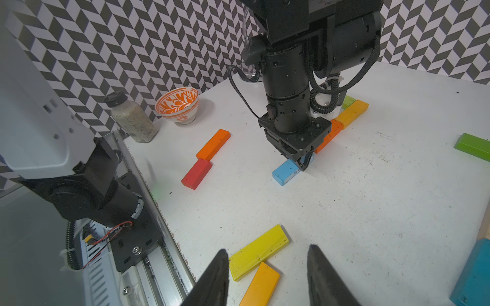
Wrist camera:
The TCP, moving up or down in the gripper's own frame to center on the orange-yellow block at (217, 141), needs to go 2in down.
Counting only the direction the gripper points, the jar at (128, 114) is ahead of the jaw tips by 13in.
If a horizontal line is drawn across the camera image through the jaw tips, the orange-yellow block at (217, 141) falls above it.
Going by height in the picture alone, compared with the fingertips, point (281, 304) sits lower.
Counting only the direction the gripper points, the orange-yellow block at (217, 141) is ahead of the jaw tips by 12in.
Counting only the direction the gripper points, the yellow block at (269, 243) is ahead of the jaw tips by 4in.
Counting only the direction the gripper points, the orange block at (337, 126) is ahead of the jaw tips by 12in.
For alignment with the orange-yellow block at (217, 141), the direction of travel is left.
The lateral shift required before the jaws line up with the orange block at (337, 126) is 7in right.
